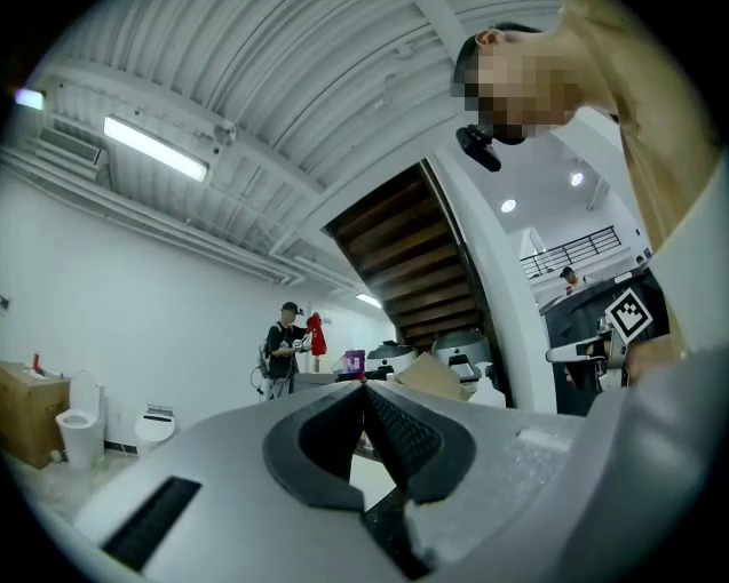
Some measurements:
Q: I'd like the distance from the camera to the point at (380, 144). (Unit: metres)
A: about 1.21 m
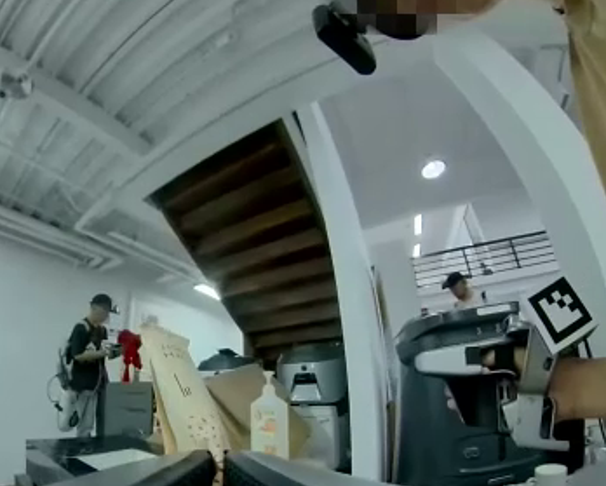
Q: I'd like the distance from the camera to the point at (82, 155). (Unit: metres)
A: about 1.77 m
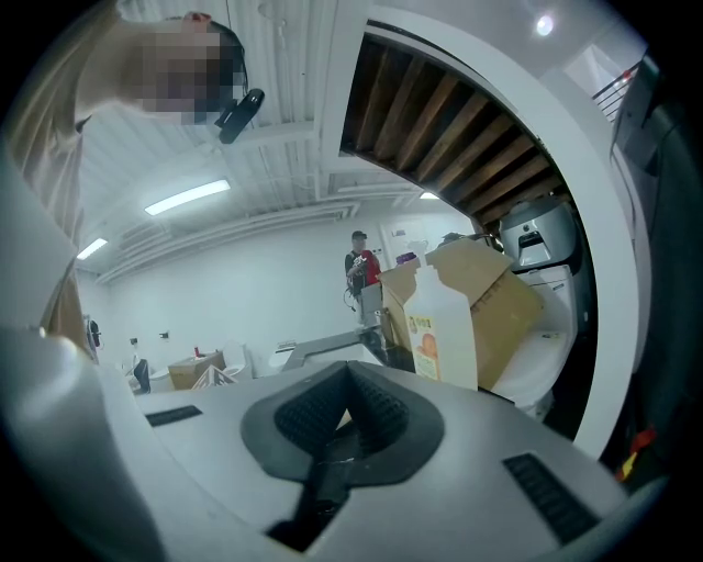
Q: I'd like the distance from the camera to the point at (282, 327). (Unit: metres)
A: about 2.63 m
